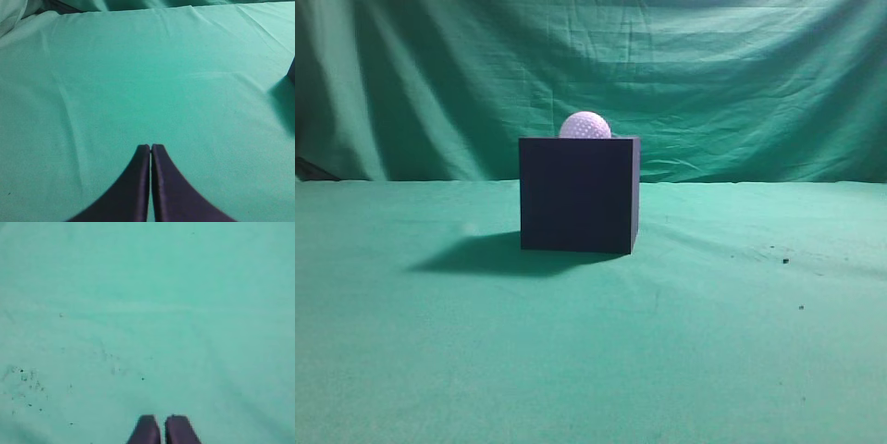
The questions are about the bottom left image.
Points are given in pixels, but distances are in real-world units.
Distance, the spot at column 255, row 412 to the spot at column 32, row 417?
~160 millimetres
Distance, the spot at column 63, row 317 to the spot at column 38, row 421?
~126 millimetres
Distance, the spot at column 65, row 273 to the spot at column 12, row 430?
~217 millimetres
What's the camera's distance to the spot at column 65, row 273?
~467 millimetres
